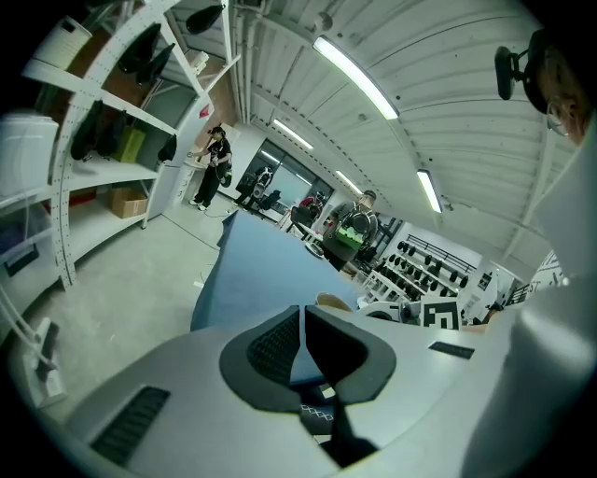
### Say the depth of pixel (391, 196). In m, please.
3.80

### depth of pixel (394, 274)
In m, please.
3.19

### In this picture, how far from the camera is pixel (248, 302) in m?
0.23

### Tell which is farther away: pixel (341, 143) or pixel (199, 215).
pixel (341, 143)

